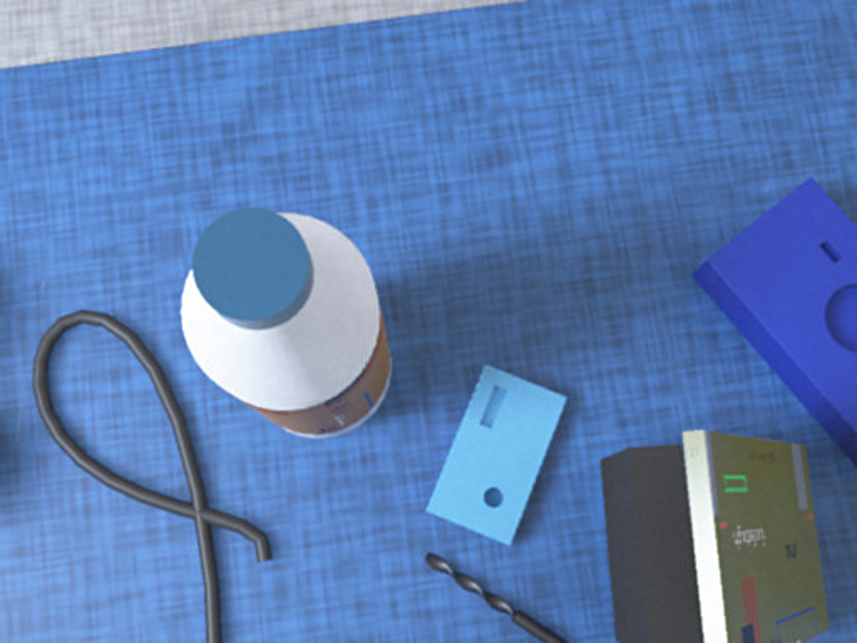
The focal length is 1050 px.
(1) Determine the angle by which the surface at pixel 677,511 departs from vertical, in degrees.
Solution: Around 90 deg
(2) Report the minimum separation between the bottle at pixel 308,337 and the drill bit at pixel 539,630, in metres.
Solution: Around 0.059 meters
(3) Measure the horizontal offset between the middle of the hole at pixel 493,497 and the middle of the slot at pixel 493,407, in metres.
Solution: Around 0.036 meters
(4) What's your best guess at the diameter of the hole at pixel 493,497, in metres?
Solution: Around 0.008 meters
